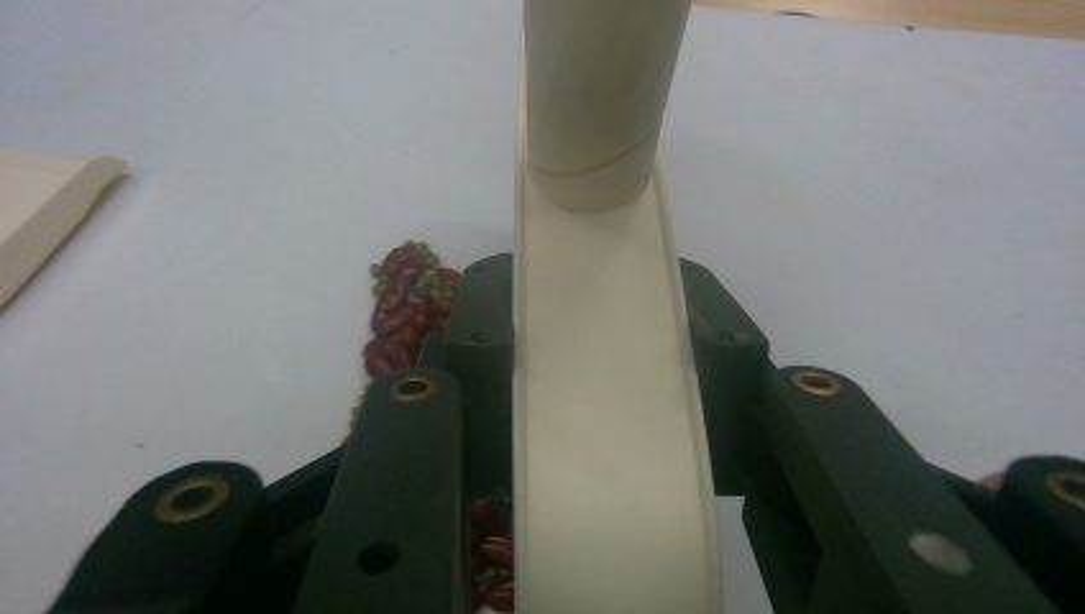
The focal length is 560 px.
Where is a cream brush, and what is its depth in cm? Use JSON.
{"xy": [607, 423], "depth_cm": 7.6}
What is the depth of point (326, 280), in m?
0.205
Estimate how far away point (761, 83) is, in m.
0.253
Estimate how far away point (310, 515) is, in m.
0.066
